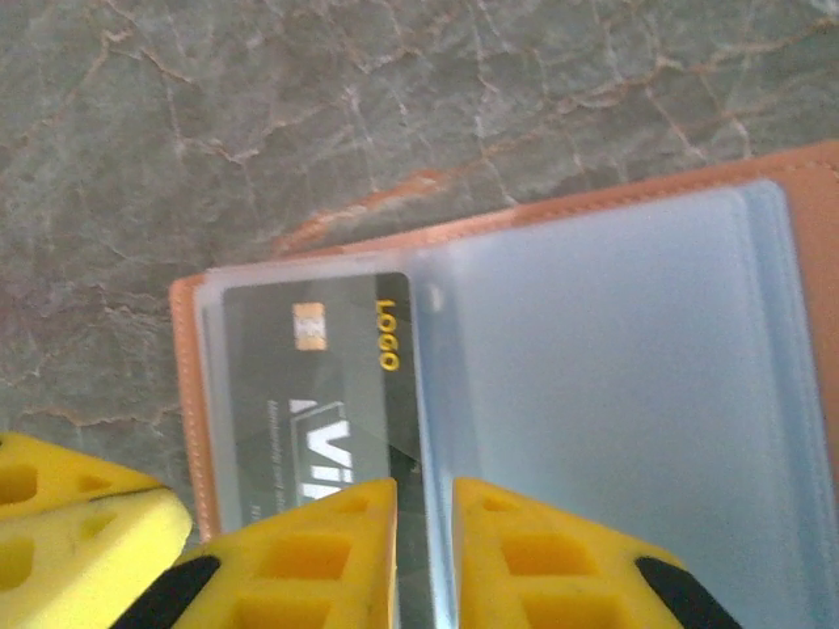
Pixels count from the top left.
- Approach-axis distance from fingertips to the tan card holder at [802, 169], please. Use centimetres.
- About 2.1 cm.
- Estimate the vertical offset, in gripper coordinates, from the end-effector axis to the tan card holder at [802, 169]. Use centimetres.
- Shift 5.6 cm up.
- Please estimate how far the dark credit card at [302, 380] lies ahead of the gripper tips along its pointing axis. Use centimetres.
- 3.2 cm forward.
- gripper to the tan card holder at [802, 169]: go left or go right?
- The answer is right.
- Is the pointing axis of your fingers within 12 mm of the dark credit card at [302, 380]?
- no
